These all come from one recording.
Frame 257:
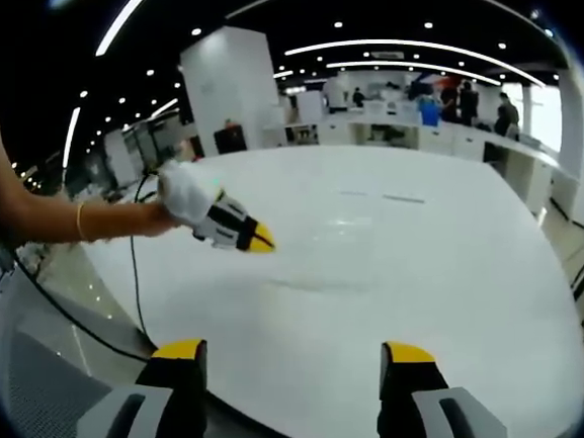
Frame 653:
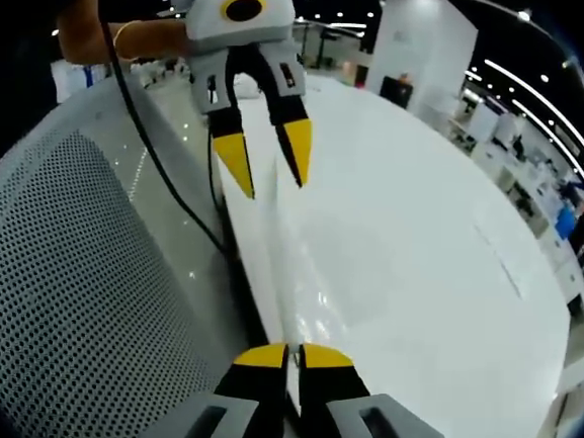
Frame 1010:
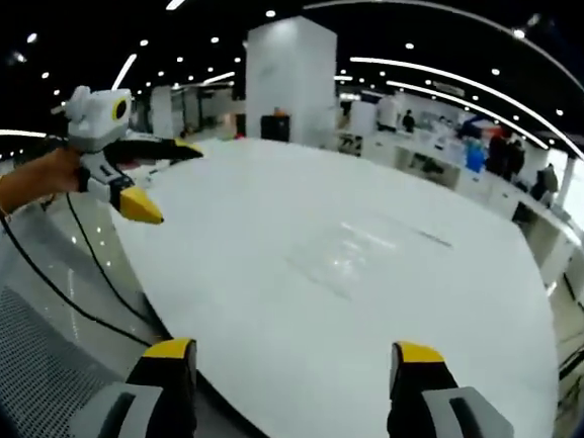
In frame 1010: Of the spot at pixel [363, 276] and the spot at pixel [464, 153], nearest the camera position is the spot at pixel [363, 276].
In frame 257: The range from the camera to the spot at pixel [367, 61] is 355.4 cm.
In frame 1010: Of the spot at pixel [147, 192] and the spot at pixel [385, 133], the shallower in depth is the spot at pixel [147, 192].
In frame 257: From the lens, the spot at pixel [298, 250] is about 42.0 cm away.
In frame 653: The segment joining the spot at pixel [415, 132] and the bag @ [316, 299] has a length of 96.6 cm.
